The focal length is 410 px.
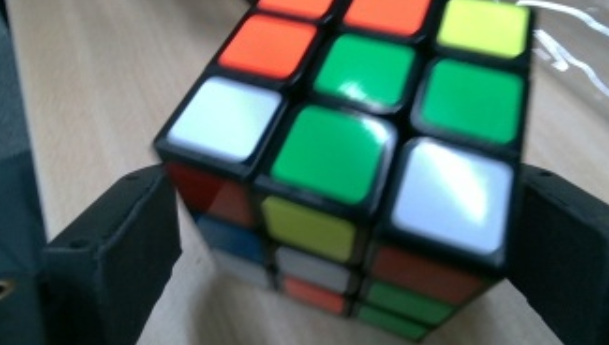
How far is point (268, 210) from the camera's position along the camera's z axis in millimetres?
61

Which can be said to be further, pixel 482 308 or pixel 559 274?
pixel 482 308

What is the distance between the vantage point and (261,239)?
2.89 inches

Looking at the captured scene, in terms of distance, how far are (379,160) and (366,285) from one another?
0.090 feet

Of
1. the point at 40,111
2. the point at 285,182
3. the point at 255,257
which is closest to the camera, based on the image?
the point at 285,182

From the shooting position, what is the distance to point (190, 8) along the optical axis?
0.173m

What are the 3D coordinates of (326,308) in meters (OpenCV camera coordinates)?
(0.006, 0.034, 0.103)

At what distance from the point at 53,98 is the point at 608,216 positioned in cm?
16.8

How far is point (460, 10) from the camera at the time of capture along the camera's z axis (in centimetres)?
7.2

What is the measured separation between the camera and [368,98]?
6.5 centimetres

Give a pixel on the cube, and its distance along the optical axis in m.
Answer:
(351, 154), 0.063 m

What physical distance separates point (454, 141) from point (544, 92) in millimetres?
100

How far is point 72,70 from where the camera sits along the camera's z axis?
0.510 ft

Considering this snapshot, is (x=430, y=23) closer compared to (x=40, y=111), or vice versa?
(x=430, y=23)

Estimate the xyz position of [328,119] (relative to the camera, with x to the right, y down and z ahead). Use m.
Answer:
(0.004, -0.008, 0.060)

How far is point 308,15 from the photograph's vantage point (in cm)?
7.3

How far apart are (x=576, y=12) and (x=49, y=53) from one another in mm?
212

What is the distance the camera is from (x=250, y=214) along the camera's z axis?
0.065m
